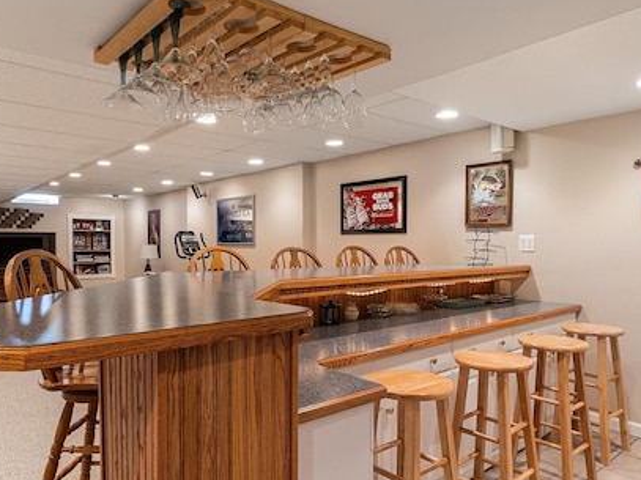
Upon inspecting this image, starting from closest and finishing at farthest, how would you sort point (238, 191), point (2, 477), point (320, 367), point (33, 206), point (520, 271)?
1. point (320, 367)
2. point (2, 477)
3. point (520, 271)
4. point (238, 191)
5. point (33, 206)

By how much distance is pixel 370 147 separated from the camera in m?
4.49

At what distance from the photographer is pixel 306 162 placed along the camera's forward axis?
5208mm

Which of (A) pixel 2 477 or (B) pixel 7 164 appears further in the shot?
(B) pixel 7 164

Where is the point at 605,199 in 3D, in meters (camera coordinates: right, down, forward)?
(1.98, -0.28, 3.31)

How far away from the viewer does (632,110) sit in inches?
125

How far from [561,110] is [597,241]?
95 centimetres

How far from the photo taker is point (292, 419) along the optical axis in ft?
3.39

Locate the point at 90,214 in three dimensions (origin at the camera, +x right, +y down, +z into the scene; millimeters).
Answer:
(-4786, -508, 9419)

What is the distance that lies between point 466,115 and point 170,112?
2312mm

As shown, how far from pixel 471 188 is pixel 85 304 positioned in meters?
3.42

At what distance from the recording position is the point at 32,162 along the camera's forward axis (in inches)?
187

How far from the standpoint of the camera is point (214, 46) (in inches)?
63.6

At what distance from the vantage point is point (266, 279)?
2224 mm

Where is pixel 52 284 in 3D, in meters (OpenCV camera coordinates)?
(-1.27, 0.21, 2.13)

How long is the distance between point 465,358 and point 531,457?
1.78ft

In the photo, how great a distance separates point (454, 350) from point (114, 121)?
2.73 meters

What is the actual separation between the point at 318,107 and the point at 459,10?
71cm

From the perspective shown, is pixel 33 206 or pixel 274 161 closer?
pixel 274 161

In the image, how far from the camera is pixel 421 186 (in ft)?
14.1

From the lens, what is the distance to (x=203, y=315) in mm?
951

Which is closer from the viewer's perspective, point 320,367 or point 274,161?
point 320,367

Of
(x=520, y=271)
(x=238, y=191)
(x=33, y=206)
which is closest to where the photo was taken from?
(x=520, y=271)
